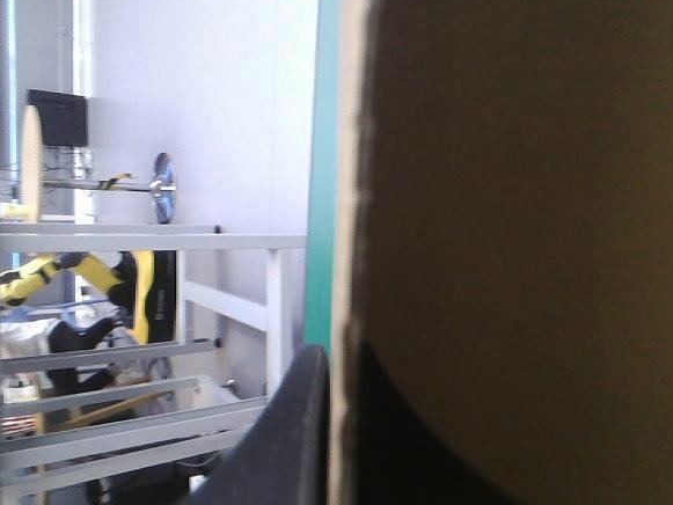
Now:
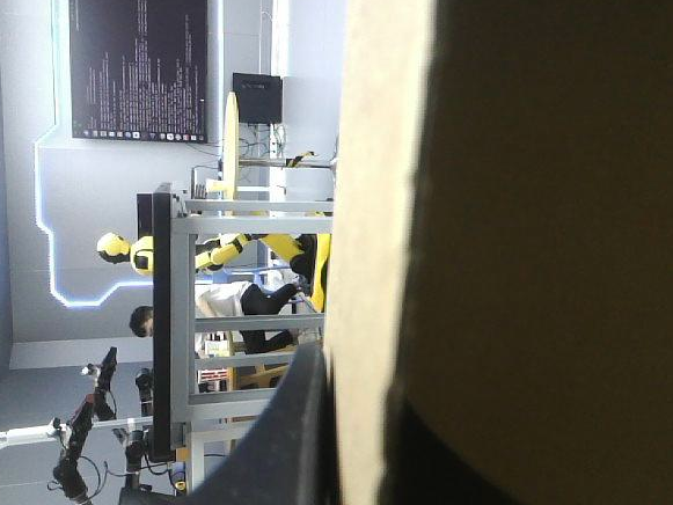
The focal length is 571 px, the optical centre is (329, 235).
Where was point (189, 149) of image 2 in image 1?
out of view
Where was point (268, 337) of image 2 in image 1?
[81, 380]
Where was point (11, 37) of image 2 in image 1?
out of view
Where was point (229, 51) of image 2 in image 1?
[22, 66]
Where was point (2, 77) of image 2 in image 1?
out of view
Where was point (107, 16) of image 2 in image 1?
out of view
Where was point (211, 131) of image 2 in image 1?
[1, 153]
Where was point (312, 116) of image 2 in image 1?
[125, 137]
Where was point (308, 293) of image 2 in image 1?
[130, 326]
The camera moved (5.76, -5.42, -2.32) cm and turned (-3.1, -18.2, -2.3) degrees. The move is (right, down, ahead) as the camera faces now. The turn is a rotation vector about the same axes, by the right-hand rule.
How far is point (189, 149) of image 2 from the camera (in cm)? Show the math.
Match in image 1: out of view, so can't triangulate
Estimated depth ≈ 534.6 cm
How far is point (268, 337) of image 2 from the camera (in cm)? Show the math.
Match in image 1: (81, 380)
Lens distortion: small
With the camera's turn undone = (81, 380) rotated by (3.1, 18.2, 2.3) degrees = (273, 332)
Shift in x = 273 - 268 = 5 px, too small to triangulate
Estimated depth ≈ 323.0 cm
